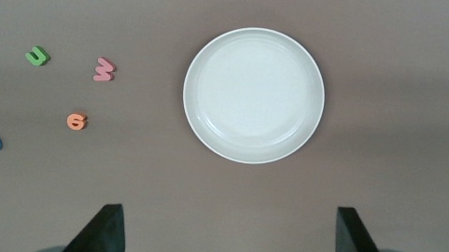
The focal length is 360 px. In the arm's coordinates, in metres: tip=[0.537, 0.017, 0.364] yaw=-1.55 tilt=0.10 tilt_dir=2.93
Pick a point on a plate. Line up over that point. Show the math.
Plate: pixel (253, 95)
Where the gripper would land: (252, 71)
Offset right in the image ≈ 0.000 m
Offset up in the image ≈ -0.036 m
Image right, in the arm's axes = (cos(yaw), sin(yaw)) = (cos(-1.55), sin(-1.55)) = (0.021, -1.000)
Image up, in the arm's axes = (-sin(yaw), cos(yaw)) = (1.000, 0.021)
Move = offset right × image right + offset up × image up = 0.000 × (0.021, -1.000) + (-0.036) × (1.000, 0.021) = (-0.036, -0.001) m
New position = tip + move = (0.537, 0.017) + (-0.036, -0.001) = (0.501, 0.016) m
Length of the move = √((-0.036)² + (-0.001)²) = 0.036 m
Already lined up (within 0.02 m)? 0.036 ≥ 0.02, so no
